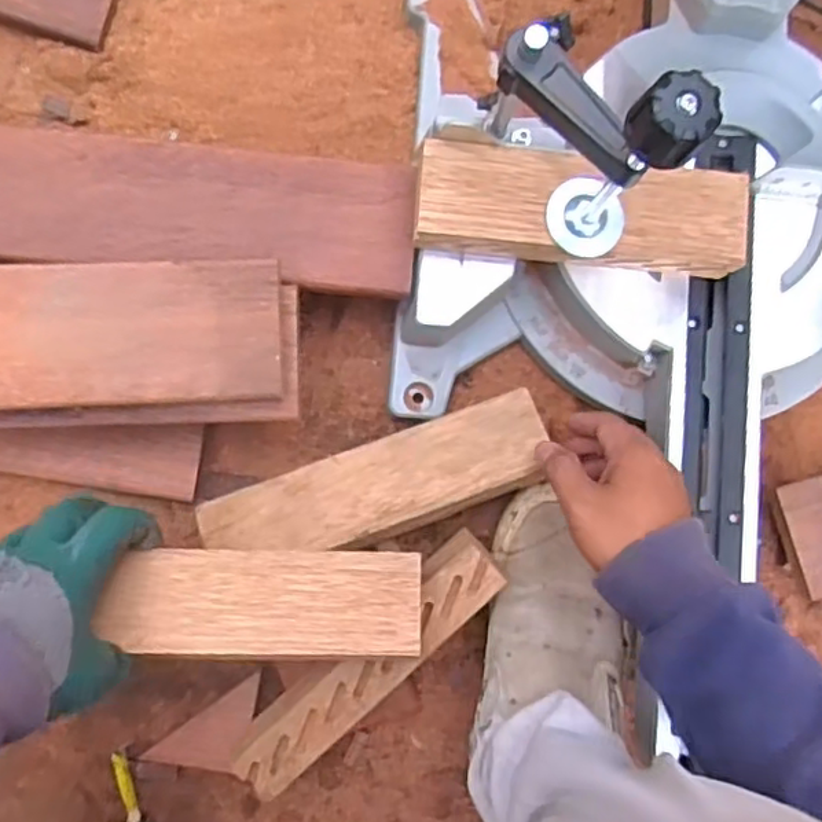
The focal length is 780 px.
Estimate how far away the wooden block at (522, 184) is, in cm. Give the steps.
Opposite edges: (414, 192), (748, 226)
Real size ≈ 22.2 cm
Size in pixels = √((748 − 414)² + (226 − 192)²) = 336 px
Depth = focal length × real size / size in pixels = 780 × 22.2 / 336 = 51.5 cm
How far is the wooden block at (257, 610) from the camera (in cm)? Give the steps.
Opposite edges: (97, 604), (421, 608)
Real size ≈ 19.4 cm
Size in pixels = √((421 − 97)² + (608 − 604)²) = 324 px
Depth = focal length × real size / size in pixels = 780 × 19.4 / 324 = 46.7 cm
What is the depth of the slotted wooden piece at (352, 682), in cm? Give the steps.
Opposite edges: (242, 779), (489, 553)
Real size ≈ 21.8 cm
Size in pixels = √((489 − 242)² + (779 − 553)²) = 335 px
Depth = focal length × real size / size in pixels = 780 × 21.8 / 335 = 50.8 cm
